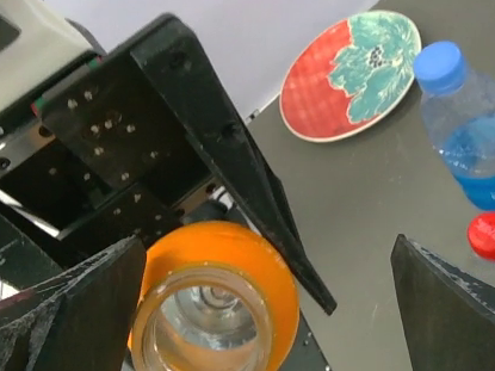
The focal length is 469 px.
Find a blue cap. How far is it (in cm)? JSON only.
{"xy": [443, 68], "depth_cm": 30.2}
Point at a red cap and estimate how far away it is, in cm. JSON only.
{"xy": [493, 236], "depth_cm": 29.5}
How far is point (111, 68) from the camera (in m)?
0.16
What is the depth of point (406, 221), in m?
0.52
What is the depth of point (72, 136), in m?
0.17
